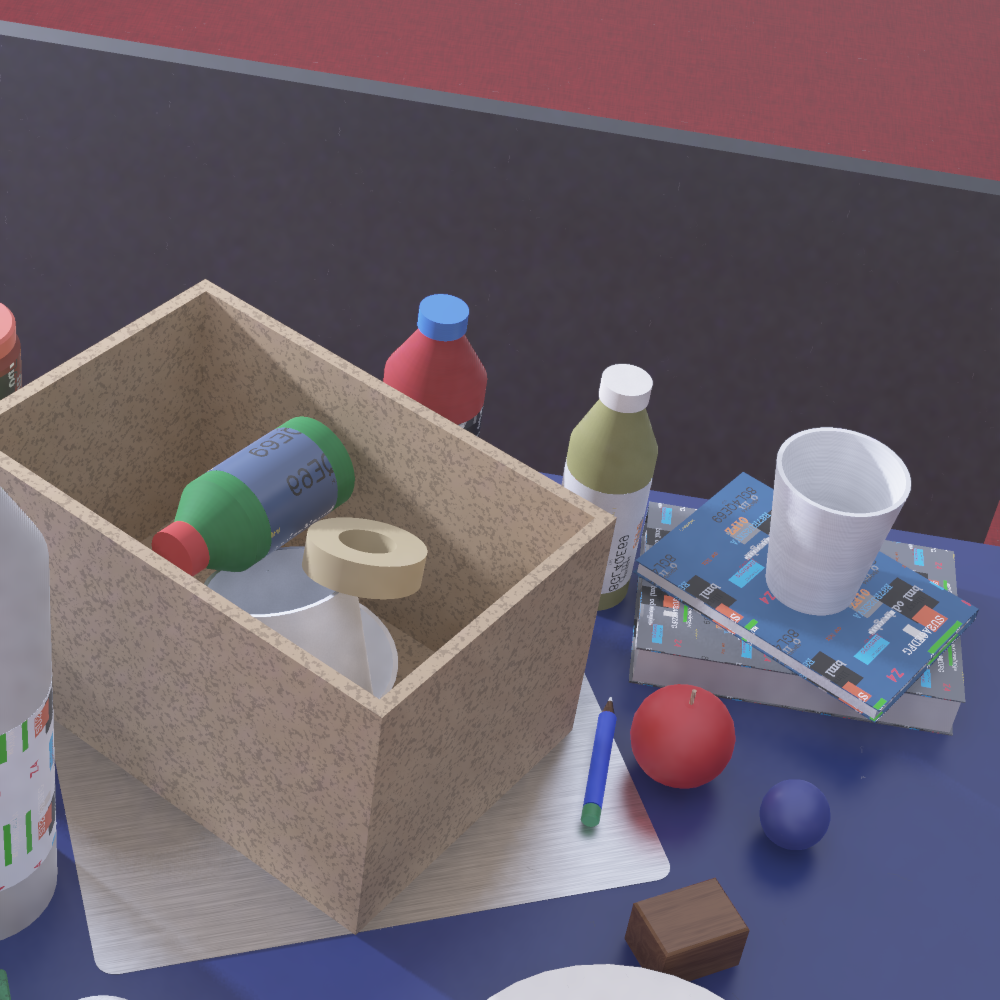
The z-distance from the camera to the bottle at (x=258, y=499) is 45.4 inches.
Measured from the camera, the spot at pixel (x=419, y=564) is 45.0 inches away.
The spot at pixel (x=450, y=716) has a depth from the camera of 43.1 inches.
